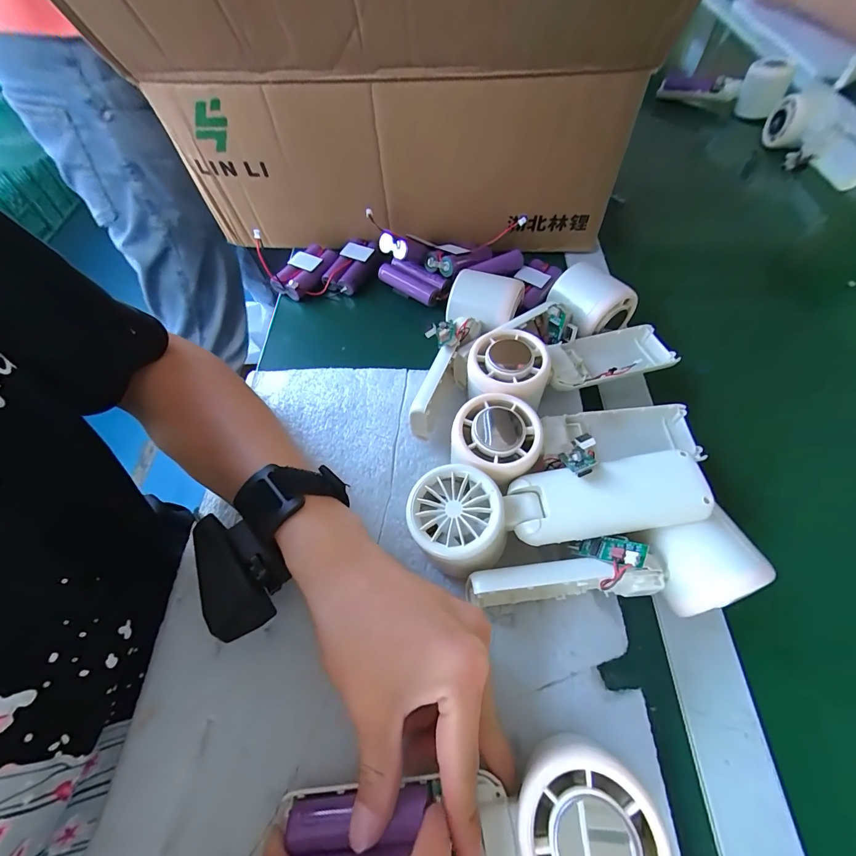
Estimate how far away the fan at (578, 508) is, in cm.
23.9
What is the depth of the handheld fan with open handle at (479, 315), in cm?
31.8
